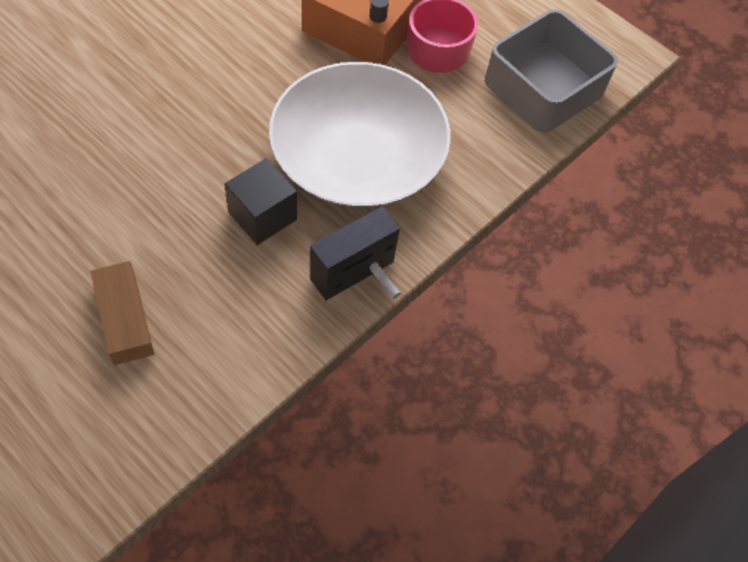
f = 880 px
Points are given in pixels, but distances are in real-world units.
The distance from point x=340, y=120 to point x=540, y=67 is 0.241 m.
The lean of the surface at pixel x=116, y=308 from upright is 90 deg.
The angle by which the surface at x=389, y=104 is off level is 35 deg.
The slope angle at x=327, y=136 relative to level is 1 deg.
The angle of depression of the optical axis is 60 deg.
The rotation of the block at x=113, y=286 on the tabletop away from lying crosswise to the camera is 71 deg.
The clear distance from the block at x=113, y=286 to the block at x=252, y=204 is 0.115 m.
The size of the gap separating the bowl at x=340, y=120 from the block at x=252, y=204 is 0.009 m.
